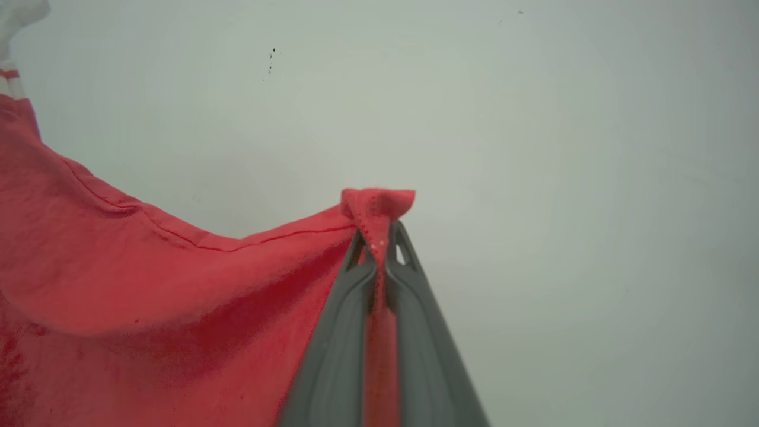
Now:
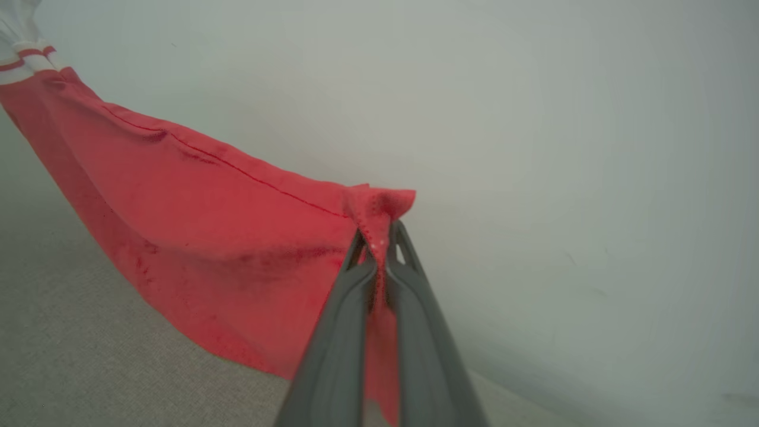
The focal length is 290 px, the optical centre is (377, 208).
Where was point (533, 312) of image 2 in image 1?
out of view
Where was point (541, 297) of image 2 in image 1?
out of view
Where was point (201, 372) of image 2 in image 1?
out of view
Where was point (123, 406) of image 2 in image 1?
out of view
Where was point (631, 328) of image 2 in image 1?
out of view
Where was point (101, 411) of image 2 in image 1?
out of view
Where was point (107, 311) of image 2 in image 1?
out of view
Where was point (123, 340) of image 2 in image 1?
out of view
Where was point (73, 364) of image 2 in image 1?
out of view
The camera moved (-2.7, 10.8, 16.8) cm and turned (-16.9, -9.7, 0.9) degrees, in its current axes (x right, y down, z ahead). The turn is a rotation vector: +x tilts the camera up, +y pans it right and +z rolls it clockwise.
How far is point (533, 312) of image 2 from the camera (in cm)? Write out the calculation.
Match in image 1: out of view, so can't triangulate
Depth by eye ≈ 36.6 cm
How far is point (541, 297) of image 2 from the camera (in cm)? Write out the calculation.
Match in image 1: out of view, so can't triangulate
Depth by eye ≈ 35.3 cm
